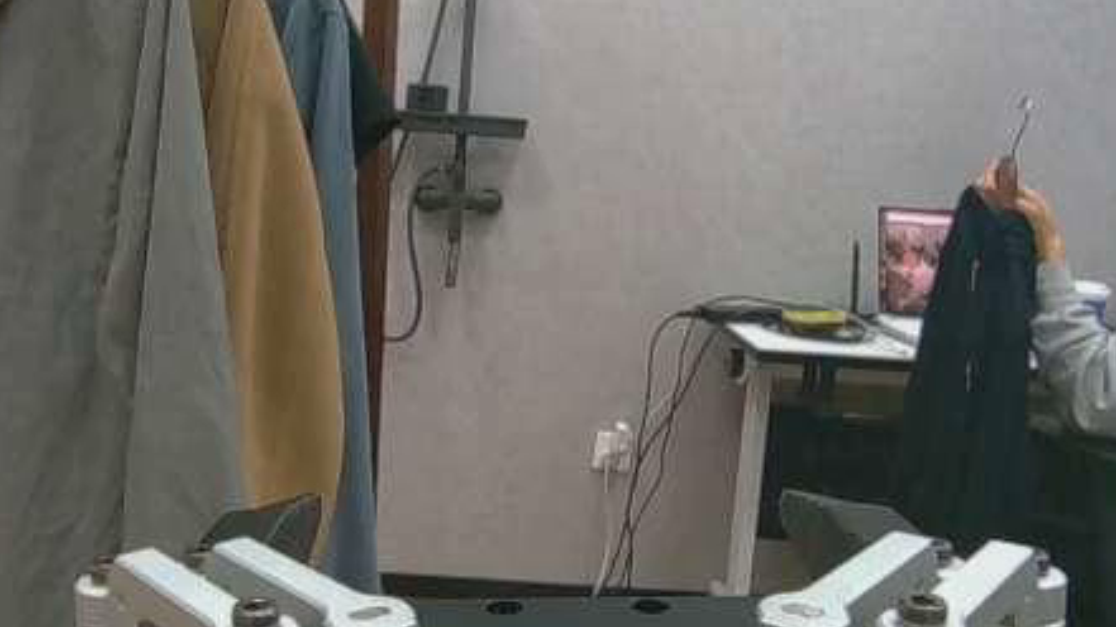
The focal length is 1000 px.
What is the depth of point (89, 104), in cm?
64.3
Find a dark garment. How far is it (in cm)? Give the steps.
Pixel: (967, 474)
Opposite edges: (912, 371), (1026, 371)
Span in pixels = 1026 - 912 = 114 px
Real span ≈ 17.3 cm
Distance from the camera = focal length × real span / span in pixels = 1000 × 17.3 / 114 = 151.8 cm
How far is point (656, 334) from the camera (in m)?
2.27
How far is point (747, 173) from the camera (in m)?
2.22
